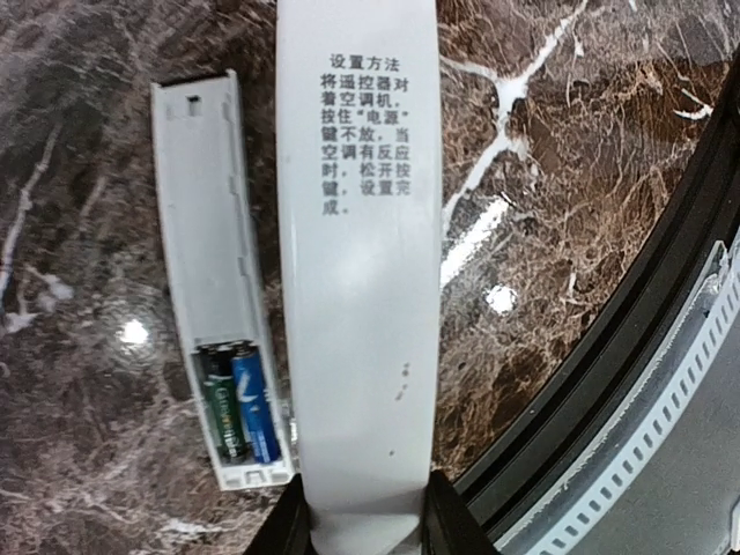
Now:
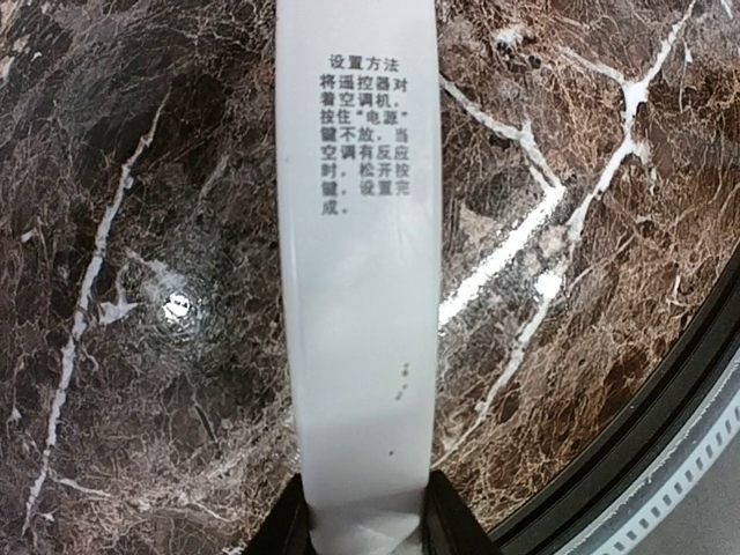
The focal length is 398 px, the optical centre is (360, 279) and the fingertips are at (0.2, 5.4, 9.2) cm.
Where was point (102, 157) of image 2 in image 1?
[6, 182]
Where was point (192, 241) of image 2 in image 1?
[77, 255]
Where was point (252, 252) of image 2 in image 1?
[126, 265]
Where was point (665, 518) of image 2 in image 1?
[597, 523]
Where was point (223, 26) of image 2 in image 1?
[104, 59]
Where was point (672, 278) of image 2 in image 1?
[565, 275]
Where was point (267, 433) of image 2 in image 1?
[151, 435]
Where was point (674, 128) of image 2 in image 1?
[560, 122]
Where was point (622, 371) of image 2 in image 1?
[514, 374]
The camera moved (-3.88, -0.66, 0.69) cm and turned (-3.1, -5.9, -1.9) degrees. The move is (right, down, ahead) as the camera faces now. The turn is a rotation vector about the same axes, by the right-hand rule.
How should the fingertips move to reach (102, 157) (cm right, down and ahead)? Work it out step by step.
In image 1: (6, 182)
Lens distortion: too large to triangulate
Estimated depth ≈ 12.7 cm
Right of the camera ≈ -10.0 cm
Down from the camera ≈ -4.7 cm
From the fingertips = (right, down, depth) - fingertips = (-10.0, -4.7, 12.7) - (0.2, 5.4, 9.2) = (-10.2, -10.1, 3.5) cm
If I closed now, would that point be between the fingertips? no
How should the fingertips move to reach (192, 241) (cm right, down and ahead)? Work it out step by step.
In image 1: (77, 255)
Lens distortion: too large to triangulate
Estimated depth ≈ 13.6 cm
Right of the camera ≈ -6.1 cm
Down from the camera ≈ -1.4 cm
From the fingertips = (right, down, depth) - fingertips = (-6.1, -1.4, 13.6) - (0.2, 5.4, 9.2) = (-6.3, -6.8, 4.4) cm
If I closed now, would that point be between the fingertips? no
